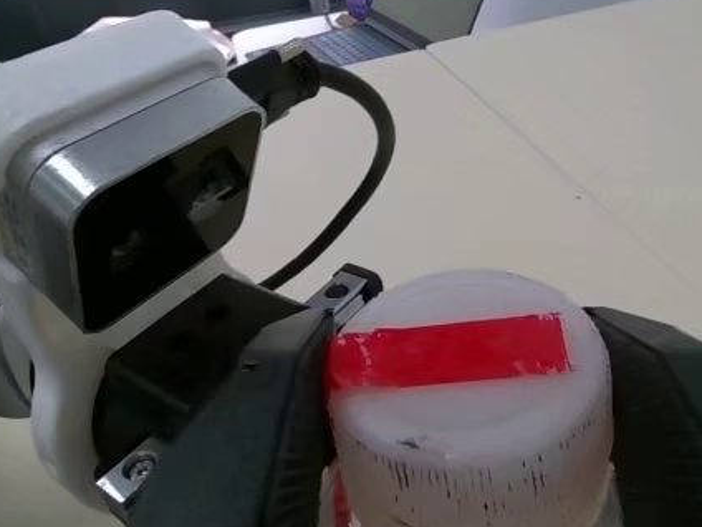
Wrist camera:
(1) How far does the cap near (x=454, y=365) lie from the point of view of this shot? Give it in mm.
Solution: Approximately 86mm.
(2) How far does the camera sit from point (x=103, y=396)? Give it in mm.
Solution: Approximately 140mm.
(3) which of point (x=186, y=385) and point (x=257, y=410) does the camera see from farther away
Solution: Point (x=186, y=385).
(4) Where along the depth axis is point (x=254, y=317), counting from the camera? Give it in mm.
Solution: Approximately 141mm.
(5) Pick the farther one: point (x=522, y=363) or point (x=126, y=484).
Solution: Point (x=126, y=484).
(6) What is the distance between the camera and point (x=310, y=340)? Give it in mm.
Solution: Approximately 89mm.
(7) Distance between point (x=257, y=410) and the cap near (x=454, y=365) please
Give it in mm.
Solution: Approximately 27mm.
